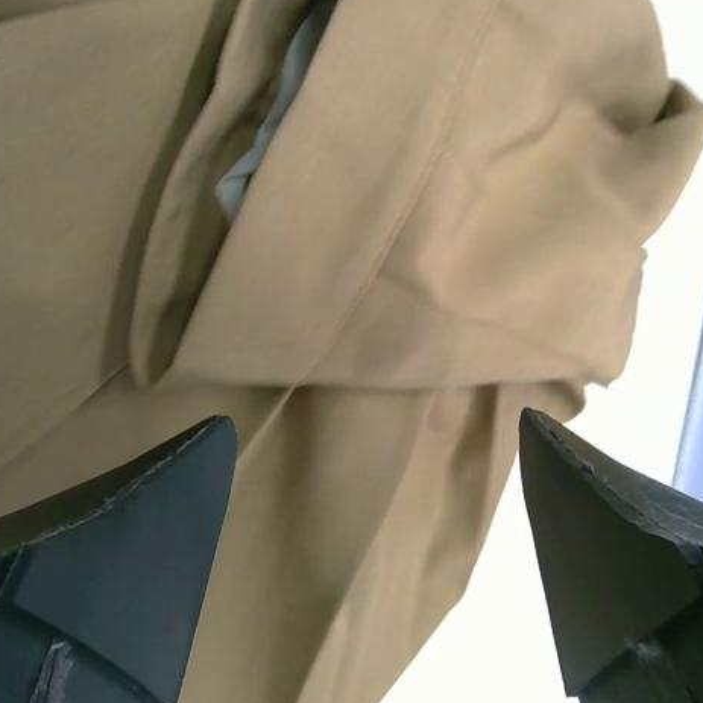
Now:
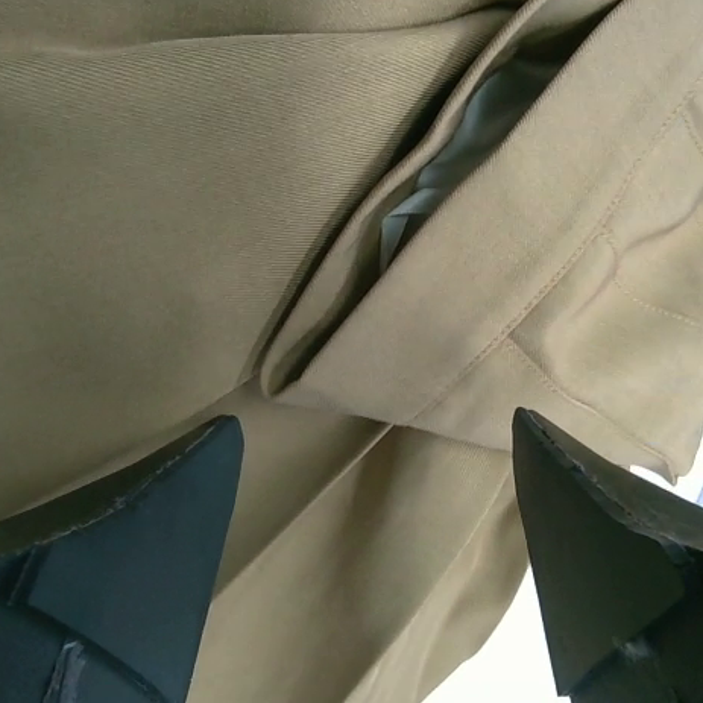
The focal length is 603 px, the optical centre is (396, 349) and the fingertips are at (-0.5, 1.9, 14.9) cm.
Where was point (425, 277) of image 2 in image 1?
[270, 234]
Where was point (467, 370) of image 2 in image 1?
[346, 318]
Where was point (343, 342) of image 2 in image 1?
[207, 317]
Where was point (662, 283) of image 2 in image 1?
[538, 191]
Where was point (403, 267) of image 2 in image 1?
[243, 230]
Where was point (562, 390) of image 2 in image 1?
[452, 316]
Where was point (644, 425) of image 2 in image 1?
[552, 335]
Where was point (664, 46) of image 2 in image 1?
out of view
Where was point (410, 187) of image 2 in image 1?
[234, 144]
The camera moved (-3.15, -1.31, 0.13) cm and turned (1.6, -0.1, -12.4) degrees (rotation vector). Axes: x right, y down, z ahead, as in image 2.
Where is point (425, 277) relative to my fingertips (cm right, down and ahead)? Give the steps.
Same point in image 1: (270, 234)
Lens distortion: small
Without the rotation = (270, 234) rotated by (-1.6, 0.1, 12.4) degrees = (297, 227)
Parallax in x = 297 - 425 = -128 px
Pixels from centre = 297 - 396 = -99 px
Depth = (focal length * move right - pixels from centre * move ahead) / parallax = (603 * (-3.15) - (-99) * 0.13) / (-128) = (-1899.45 - (-12.87)) / (-128) = -1886.58 / (-128) = 14.7 cm
Right of the camera = (x - centre x) * depth / focal length = (425 - 396) * 14.7 / 603 = 0.7 cm
Down from the camera = (y - centre y) * depth / focal length = (277 - 349) * 14.7 / 603 = -1.8 cm
From the fingertips = (right, down, depth) - fingertips = (0.7, -1.8, 14.7) - (-0.5, 1.9, 14.9) = (1.2, -3.7, -0.2) cm
Between the fingers? no
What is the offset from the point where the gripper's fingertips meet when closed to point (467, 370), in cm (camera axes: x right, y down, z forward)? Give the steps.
Same point in image 1: (346, 318)
Lens distortion: small
Without the rotation = (346, 318) rotated by (-1.6, 0.1, 12.4) degrees = (353, 325)
Parallax in x = 353 - 467 = -114 px
Pixels from centre = 353 - 396 = -43 px
Depth = (focal length * move right - pixels from centre * move ahead) / parallax = (603 * (-3.15) - (-43) * 0.13) / (-114) = (-1899.45 - (-5.59)) / (-114) = -1893.86 / (-114) = 16.6 cm
Right of the camera = (x - centre x) * depth / focal length = (467 - 396) * 16.6 / 603 = 2.0 cm
Down from the camera = (y - centre y) * depth / focal length = (370 - 349) * 16.6 / 603 = 0.6 cm
From the fingertips = (right, down, depth) - fingertips = (2.0, 0.6, 16.6) - (-0.5, 1.9, 14.9) = (2.5, -1.3, 1.7) cm
Between the fingers? no
